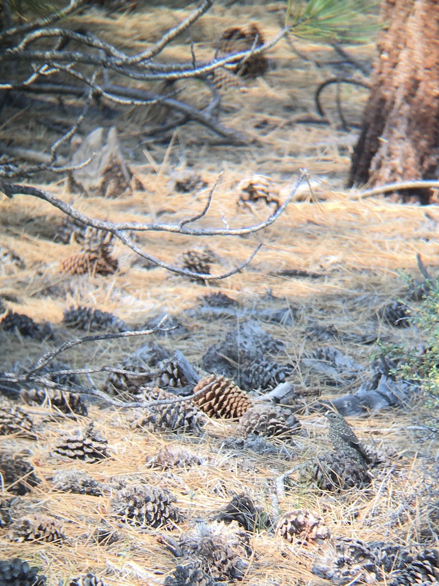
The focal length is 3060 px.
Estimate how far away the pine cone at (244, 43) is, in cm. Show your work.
Endpoints: (251, 23), (251, 78)
True size ≈ 30.8 cm
Size in the image = 78 − 23 = 55 px
Depth = focal length × true size / size in the image = 3060 × 30.8 / 55 = 1713.6 cm
